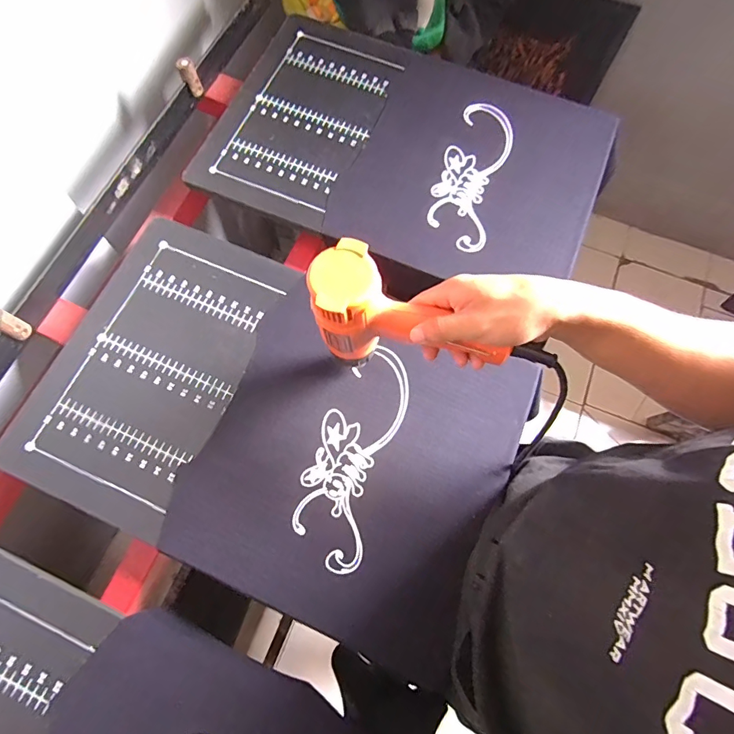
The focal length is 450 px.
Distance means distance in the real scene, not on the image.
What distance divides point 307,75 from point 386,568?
79.0 cm

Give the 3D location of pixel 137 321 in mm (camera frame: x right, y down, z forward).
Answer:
(-318, -63, 599)

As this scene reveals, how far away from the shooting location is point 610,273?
6.053 feet

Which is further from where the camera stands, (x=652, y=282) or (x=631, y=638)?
(x=652, y=282)

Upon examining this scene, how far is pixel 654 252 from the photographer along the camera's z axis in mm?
1814

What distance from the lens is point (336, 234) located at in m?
0.666

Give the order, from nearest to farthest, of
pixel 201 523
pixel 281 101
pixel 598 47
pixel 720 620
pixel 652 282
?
pixel 720 620 < pixel 201 523 < pixel 281 101 < pixel 598 47 < pixel 652 282

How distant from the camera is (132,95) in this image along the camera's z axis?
2.499 ft

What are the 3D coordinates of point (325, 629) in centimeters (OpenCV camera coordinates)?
(-4.7, 29.3, 49.9)

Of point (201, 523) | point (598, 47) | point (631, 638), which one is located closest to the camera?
point (631, 638)

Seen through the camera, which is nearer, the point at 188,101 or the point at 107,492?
the point at 107,492

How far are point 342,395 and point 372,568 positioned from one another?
0.690 ft

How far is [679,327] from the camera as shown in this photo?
378 millimetres

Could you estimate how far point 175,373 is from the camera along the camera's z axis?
581 mm

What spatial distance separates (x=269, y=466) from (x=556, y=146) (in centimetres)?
67.0

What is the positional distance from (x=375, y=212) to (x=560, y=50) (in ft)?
3.634

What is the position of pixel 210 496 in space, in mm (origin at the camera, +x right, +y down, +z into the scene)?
(-191, 158, 536)

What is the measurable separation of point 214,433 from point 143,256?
0.288 metres

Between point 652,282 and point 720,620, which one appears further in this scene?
point 652,282

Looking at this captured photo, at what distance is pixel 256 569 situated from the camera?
0.508 metres

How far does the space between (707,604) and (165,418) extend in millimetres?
543

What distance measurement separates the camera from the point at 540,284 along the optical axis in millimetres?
360

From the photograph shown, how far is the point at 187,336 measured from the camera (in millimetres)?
597
